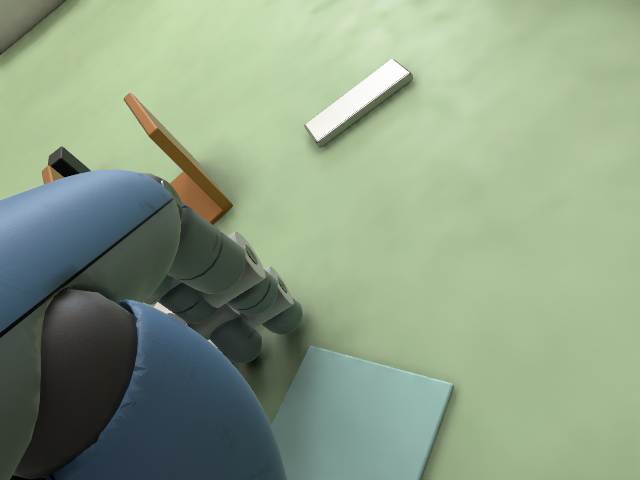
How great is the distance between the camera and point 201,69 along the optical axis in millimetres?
658

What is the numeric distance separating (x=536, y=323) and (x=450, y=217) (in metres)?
0.086

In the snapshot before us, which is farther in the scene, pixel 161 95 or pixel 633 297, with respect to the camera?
pixel 161 95

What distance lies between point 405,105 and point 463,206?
11.9 centimetres

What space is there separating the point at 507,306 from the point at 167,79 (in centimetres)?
56.8

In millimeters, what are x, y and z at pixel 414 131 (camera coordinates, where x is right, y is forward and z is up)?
(66, 382, 75)

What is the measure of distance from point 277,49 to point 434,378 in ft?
1.396

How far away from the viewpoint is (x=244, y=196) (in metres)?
0.445

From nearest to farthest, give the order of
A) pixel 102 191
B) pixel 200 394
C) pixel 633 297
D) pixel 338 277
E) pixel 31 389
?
1. pixel 31 389
2. pixel 200 394
3. pixel 102 191
4. pixel 633 297
5. pixel 338 277

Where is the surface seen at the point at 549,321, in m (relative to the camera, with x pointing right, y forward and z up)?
(0.105, 0.251, -0.037)

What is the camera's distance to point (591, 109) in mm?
312

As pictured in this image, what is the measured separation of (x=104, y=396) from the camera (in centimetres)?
10.5

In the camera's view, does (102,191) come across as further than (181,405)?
Yes

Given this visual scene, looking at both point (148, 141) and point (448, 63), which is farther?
point (148, 141)

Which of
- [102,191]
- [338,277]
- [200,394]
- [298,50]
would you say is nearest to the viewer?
[200,394]

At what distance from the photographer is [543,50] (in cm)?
36.3

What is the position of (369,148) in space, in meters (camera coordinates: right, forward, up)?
(0.036, 0.397, 0.066)

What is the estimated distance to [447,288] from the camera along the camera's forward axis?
29.1 cm

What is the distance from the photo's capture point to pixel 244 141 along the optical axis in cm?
49.9

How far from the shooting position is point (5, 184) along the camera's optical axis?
785 millimetres

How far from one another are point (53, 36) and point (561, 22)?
120.5 cm

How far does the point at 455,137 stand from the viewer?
35.7 cm

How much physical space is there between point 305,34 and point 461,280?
373 millimetres
